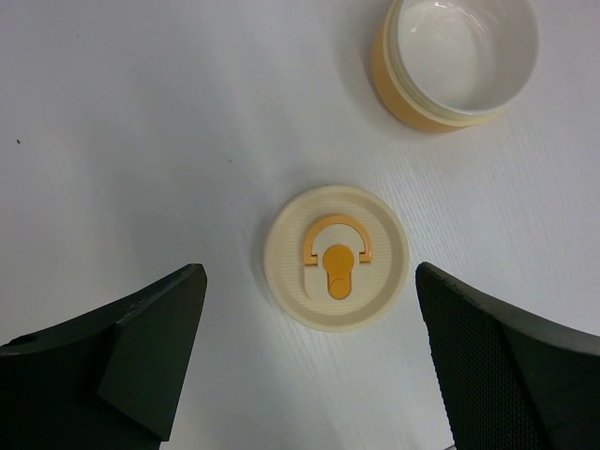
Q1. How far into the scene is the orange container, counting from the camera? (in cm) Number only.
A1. 30.6

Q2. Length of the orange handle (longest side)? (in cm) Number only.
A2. 4.2

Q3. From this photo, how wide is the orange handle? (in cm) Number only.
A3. 2.0

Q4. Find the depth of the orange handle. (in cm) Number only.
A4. 28.3

